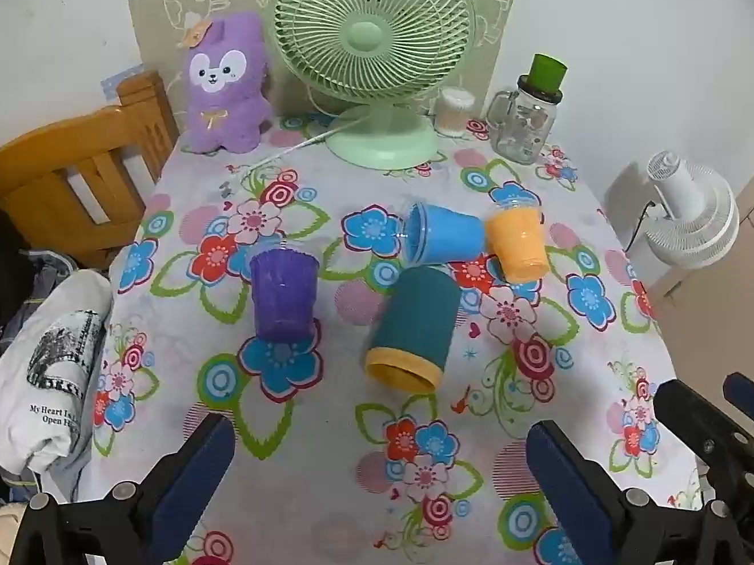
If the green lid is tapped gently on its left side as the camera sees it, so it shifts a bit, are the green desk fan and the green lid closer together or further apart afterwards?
further apart
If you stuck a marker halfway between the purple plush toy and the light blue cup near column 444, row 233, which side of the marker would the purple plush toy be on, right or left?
left
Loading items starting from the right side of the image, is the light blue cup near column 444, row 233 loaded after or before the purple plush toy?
before
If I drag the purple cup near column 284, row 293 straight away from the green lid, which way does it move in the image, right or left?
left
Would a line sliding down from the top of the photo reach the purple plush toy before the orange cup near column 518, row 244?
yes
